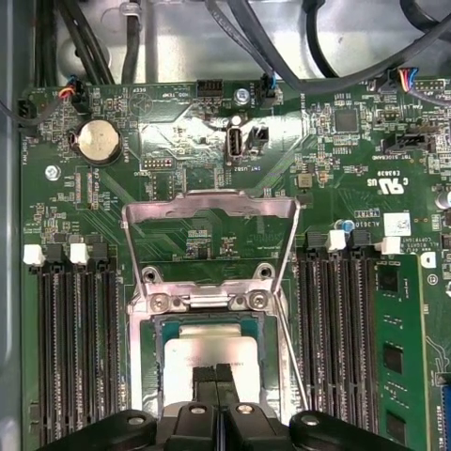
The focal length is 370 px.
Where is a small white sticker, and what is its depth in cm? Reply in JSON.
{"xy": [396, 223], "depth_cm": 18.2}
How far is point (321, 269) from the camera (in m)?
0.177
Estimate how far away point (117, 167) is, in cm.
18.3
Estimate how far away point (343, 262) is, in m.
0.175
